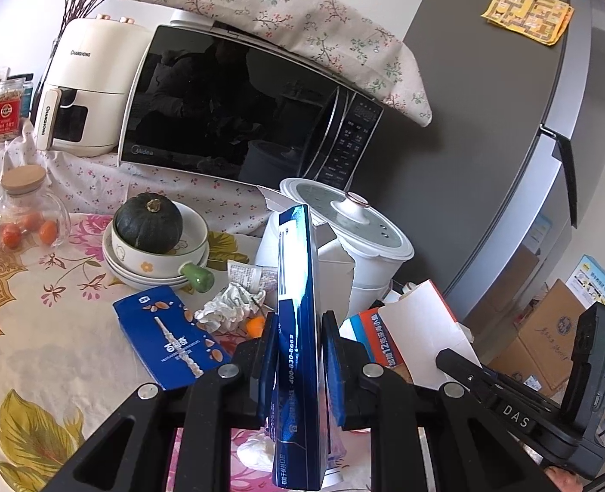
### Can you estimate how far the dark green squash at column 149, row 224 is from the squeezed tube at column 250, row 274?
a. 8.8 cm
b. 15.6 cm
b

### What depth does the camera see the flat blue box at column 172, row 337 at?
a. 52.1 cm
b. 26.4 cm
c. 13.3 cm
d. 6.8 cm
b

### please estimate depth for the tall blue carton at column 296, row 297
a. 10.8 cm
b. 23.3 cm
a

